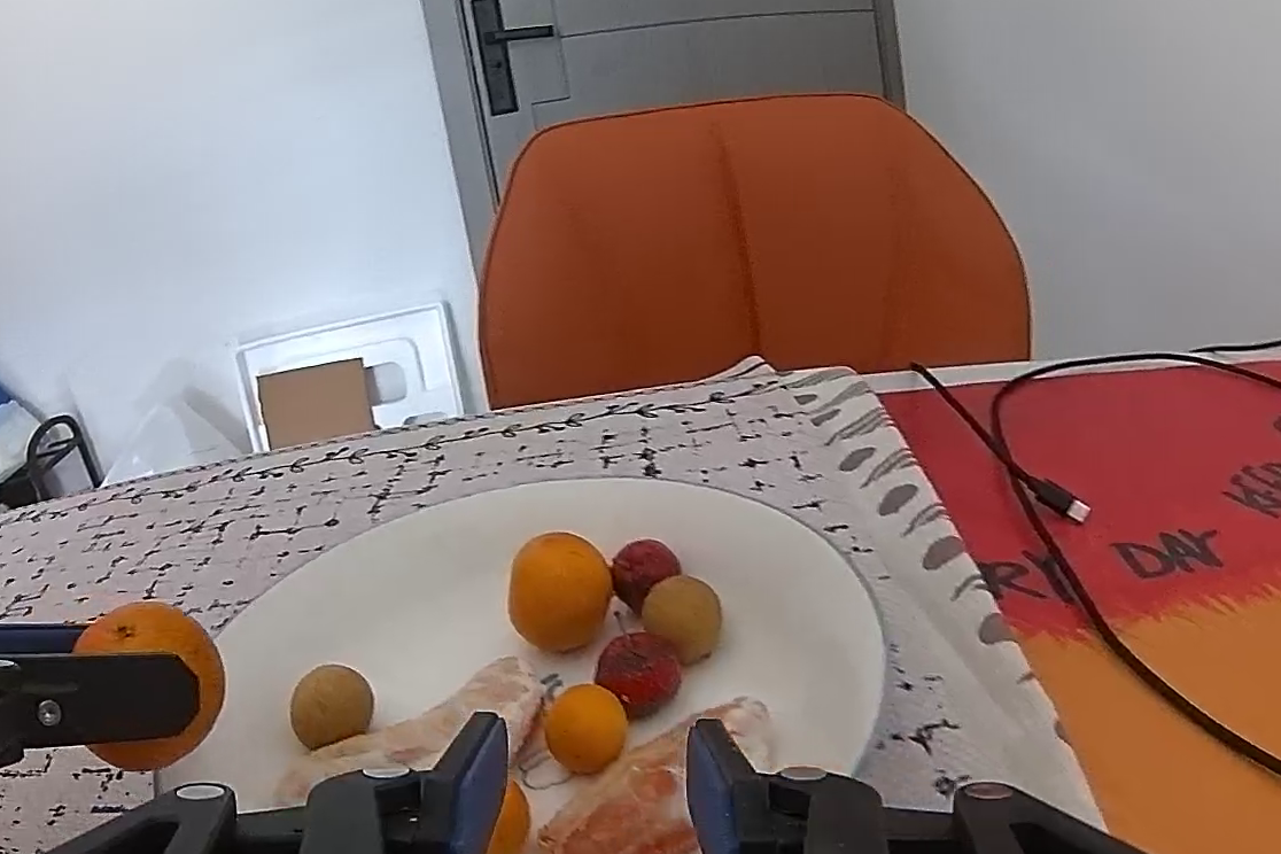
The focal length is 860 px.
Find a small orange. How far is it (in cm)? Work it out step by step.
Location: (558, 572)
Edges: (560, 533), (560, 652)
Span in pixels = 652 - 533 = 119 px
Physical span ≈ 3.8 cm
Depth = focal length * physical span / span in pixels = 860 * 3.8 / 119 = 27.5 cm
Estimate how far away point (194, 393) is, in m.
1.754
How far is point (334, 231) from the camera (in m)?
1.600
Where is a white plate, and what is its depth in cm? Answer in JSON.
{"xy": [405, 603], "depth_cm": 30.0}
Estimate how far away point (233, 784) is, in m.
0.222
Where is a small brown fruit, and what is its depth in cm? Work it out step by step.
Location: (680, 607)
Edges: (654, 585), (716, 644)
Span in pixels = sqrt((716 - 654)^2 + (644 - 585)^2) = 86 px
Physical span ≈ 2.6 cm
Depth = focal length * physical span / span in pixels = 860 * 2.6 / 86 = 26.0 cm
